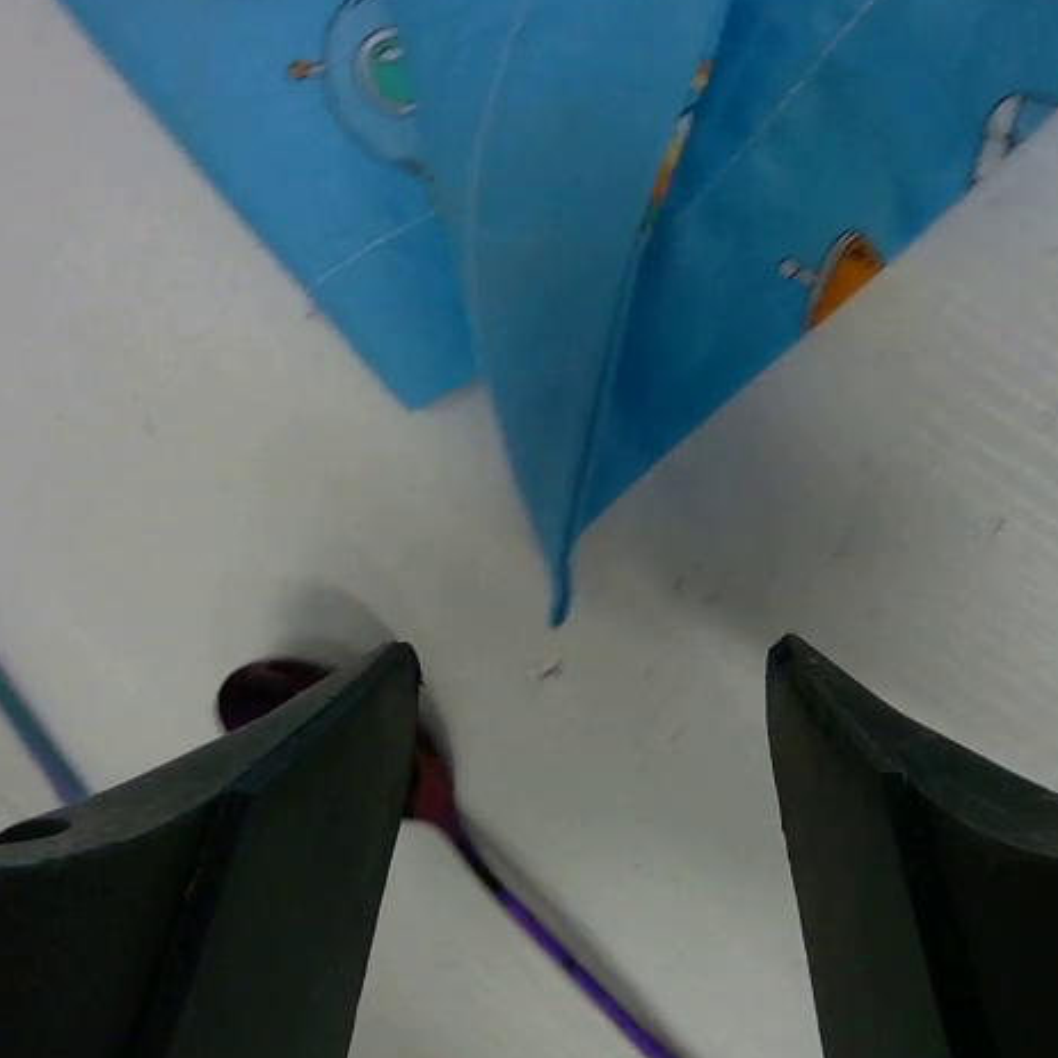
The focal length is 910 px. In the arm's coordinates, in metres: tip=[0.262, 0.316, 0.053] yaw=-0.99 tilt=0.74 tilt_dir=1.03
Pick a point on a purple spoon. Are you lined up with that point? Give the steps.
Purple spoon: pixel (259, 684)
Where the gripper would land if it went straight down: (643, 614)
Gap right in the image ~ -0.081 m
Gap up in the image ~ -0.019 m
Image right, in the arm's axes = (cos(yaw), sin(yaw)) = (cos(-0.99), sin(-0.99)) = (0.549, -0.836)
Image up, in the arm's axes = (-sin(yaw), cos(yaw)) = (0.836, 0.549)
Move = gap right * image right + gap up * image up = -0.081 * (0.549, -0.836) + (-0.019) * (0.836, 0.549) = (-0.060, 0.057) m
New position = tip + move = (0.262, 0.316) + (-0.060, 0.057) = (0.202, 0.373) m
Distance to move = sqrt((-0.060)**2 + 0.057**2) = 0.083 m
Lined up (within 0.02 m)? 0.083 >= 0.02, so no
